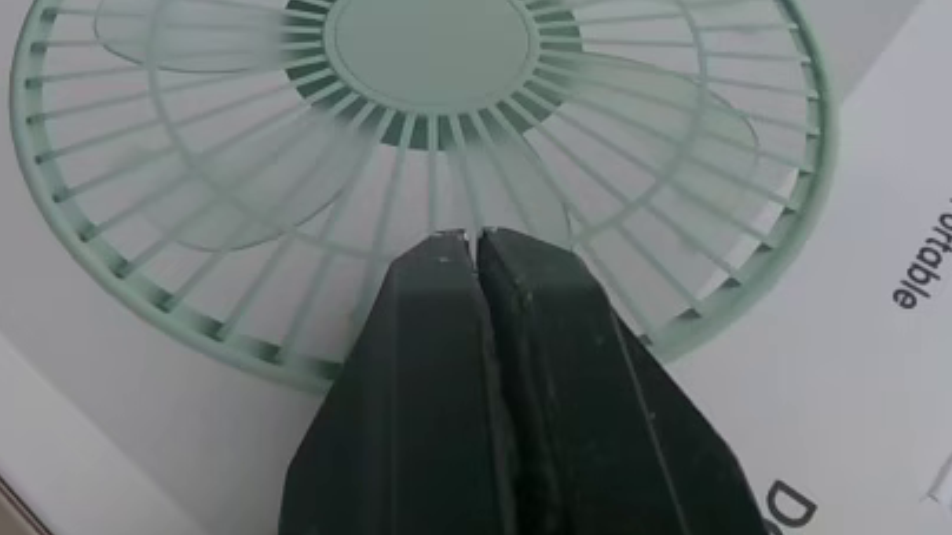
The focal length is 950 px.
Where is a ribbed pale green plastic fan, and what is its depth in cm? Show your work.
Pixel: (342, 43)
Edges: (14, 128), (820, 69)
Apparent size = sqrt((820 - 14)^2 + (128 - 69)^2) = 808 px
Real size ≈ 10.8 cm
Distance from the camera = focal length * real size / apparent size = 950 * 10.8 / 808 = 12.7 cm
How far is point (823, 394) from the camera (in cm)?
10.2
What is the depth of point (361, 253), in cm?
10.9
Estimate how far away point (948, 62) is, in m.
0.135
